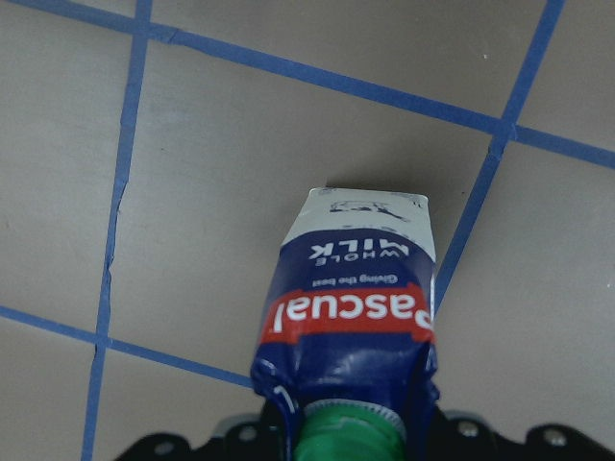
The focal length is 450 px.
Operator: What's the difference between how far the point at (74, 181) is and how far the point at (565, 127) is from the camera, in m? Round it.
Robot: 0.04
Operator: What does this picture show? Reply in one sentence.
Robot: A Pascual whole milk bottle with a green cap, seen upside down from above, is near dark gripper parts over a pale tiled surface with blue lines.
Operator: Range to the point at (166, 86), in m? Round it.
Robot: 0.29
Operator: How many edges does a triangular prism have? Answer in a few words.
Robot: Nine edges
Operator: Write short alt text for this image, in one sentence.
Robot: A blue, red and white milk bottle viewed from a gripper's camera above pale tiles.
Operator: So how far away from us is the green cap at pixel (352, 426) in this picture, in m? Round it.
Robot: 0.12
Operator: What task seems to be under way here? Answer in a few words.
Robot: Grasping or placing a milk bottle
